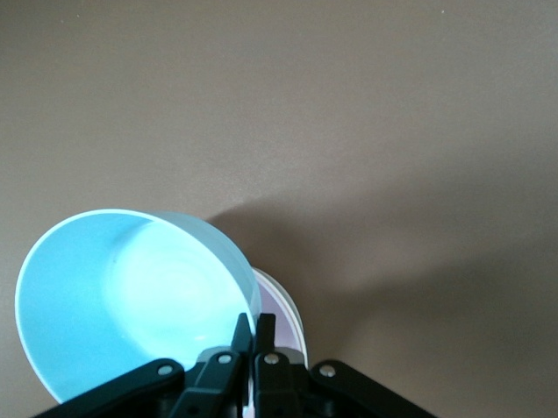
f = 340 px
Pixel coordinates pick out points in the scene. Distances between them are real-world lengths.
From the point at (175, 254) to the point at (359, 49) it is 17.0 cm.
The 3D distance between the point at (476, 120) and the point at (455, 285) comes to 10.3 cm.
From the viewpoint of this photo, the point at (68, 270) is 16.5 cm away.
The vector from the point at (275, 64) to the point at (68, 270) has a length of 17.5 cm.
